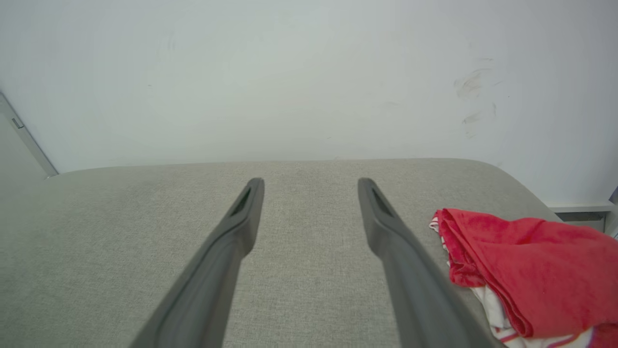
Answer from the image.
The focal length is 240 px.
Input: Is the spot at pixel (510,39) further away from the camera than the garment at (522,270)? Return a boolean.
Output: true
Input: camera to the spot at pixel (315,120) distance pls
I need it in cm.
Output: 65.4 cm
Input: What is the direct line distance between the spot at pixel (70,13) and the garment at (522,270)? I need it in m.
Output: 1.027 m
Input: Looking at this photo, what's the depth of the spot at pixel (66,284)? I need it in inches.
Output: 11.1 in
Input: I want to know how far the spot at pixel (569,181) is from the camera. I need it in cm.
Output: 67.2 cm
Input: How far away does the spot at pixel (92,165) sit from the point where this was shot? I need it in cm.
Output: 81.8 cm
